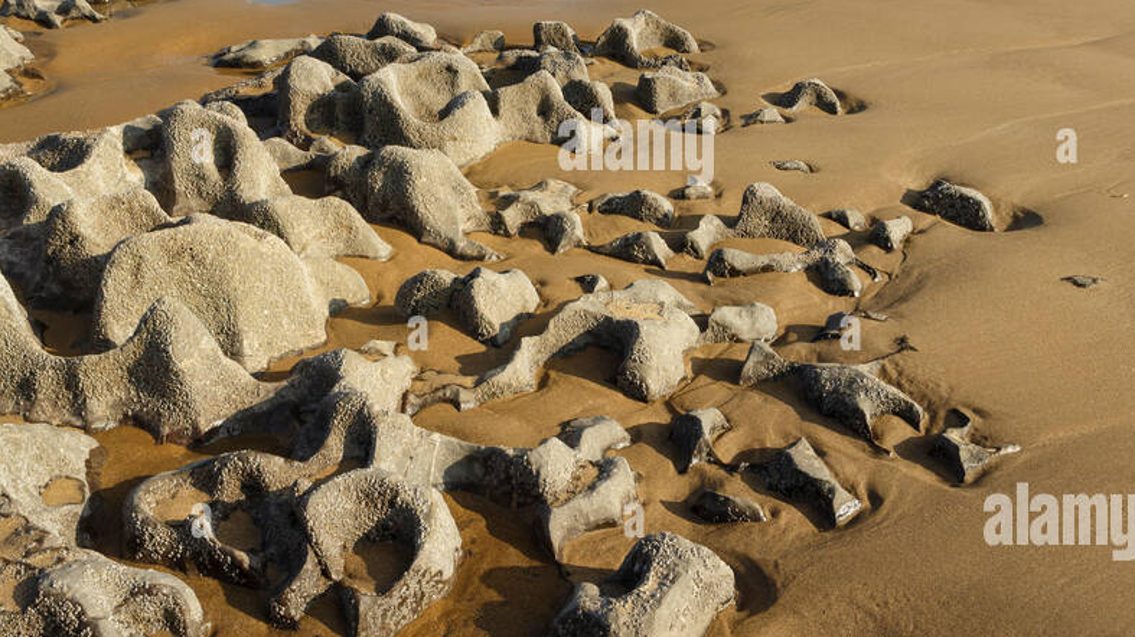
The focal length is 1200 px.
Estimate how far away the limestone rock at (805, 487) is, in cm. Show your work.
Opposite edges: (776, 452), (842, 526)
True size ≈ 24.1 cm
Size in the image = √((842 − 776)² + (526 − 452)²) = 99 px
Distance from the camera = focal length × true size ÷ size in the image = 1200 × 24.1 ÷ 99 = 292.1 cm
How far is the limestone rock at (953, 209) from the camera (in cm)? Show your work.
Opposite edges: (909, 195), (997, 224)
True size ≈ 34.8 cm
Size in the image = √((997 − 909)² + (224 − 195)²) = 93 px
Distance from the camera = focal length × true size ÷ size in the image = 1200 × 34.8 ÷ 93 = 449.0 cm
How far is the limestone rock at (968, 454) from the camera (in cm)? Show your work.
Opposite edges: (957, 484), (1017, 444)
True size ≈ 18.3 cm
Size in the image = √((1017 − 957)² + (484 − 444)²) = 72 px
Distance from the camera = focal length × true size ÷ size in the image = 1200 × 18.3 ÷ 72 = 305.0 cm
